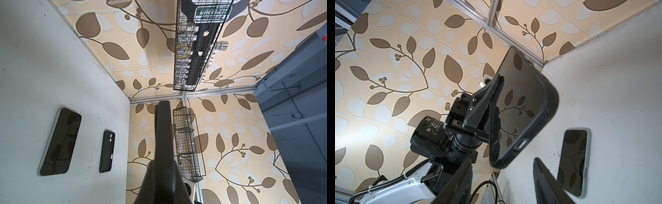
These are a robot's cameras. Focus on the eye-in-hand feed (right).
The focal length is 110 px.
### What distance separates the bare phone at (573,162) from the camera?
29.1 cm.

### Where's the bare phone at (573,162) relative to the claw, left or right?
Right.

